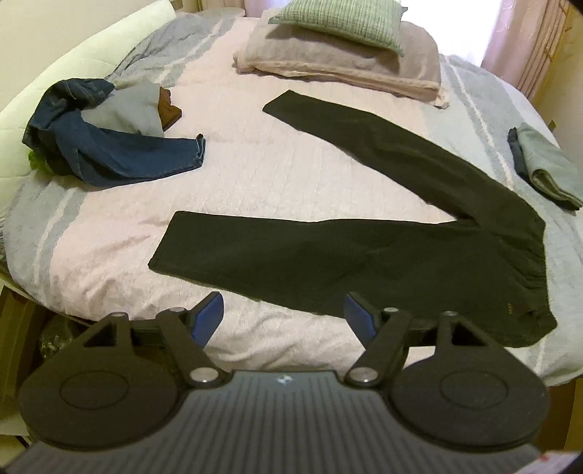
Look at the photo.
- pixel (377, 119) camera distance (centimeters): 64
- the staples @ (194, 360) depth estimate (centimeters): Not in view.
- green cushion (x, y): (338, 22)
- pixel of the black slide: Black slide not found.
